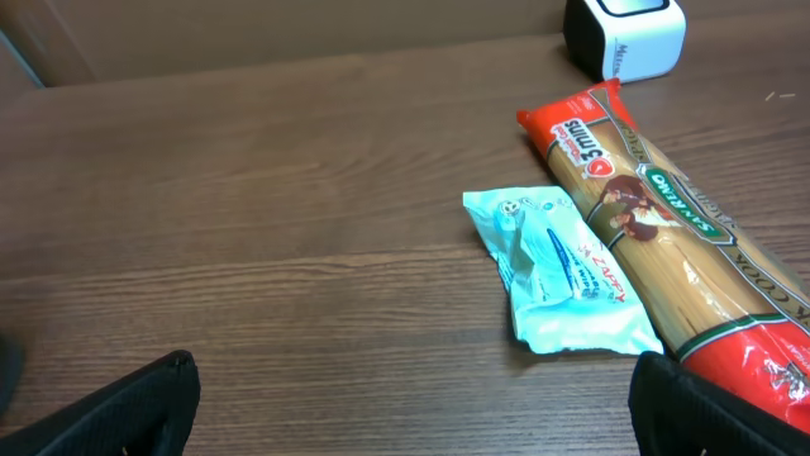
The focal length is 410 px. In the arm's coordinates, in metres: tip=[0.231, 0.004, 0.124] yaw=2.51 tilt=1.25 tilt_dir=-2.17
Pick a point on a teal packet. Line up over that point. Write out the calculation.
Teal packet: pixel (577, 308)
Going straight down, the gripper lands: below the image
Error right in the image ~ 0.090 m
Error up in the image ~ 0.092 m
Image right, in the arm's axes = (cos(yaw), sin(yaw)) = (cos(2.51), sin(2.51)) = (-0.807, 0.590)
Image up, in the arm's axes = (-sin(yaw), cos(yaw)) = (-0.590, -0.807)
Move = error right * image right + error up * image up = 0.090 * (-0.807, 0.590) + 0.092 * (-0.590, -0.807) = (-0.127, -0.021) m
New position = tip + move = (0.231, 0.004) + (-0.127, -0.021) = (0.104, -0.017) m
Length of the move = sqrt((-0.127)**2 + (-0.021)**2) = 0.129 m
Lined up before moving (within 0.02 m)? 0.129 >= 0.02, so no
